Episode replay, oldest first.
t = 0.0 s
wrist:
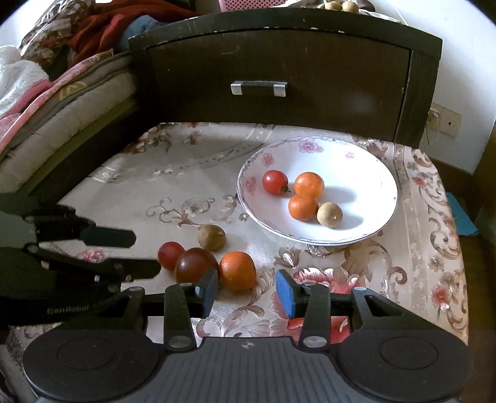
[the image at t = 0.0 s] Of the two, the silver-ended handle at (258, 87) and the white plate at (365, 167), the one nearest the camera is the white plate.
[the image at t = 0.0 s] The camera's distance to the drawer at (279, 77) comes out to 0.31 meters.
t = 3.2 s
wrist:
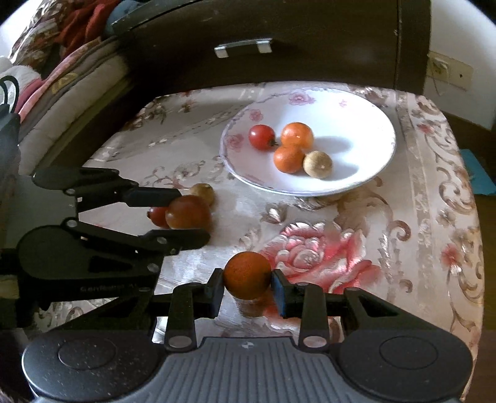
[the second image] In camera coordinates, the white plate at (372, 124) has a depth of 0.21 meters.
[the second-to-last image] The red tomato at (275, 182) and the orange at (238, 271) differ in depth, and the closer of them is the orange.
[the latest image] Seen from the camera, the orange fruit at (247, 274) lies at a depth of 0.14 meters.
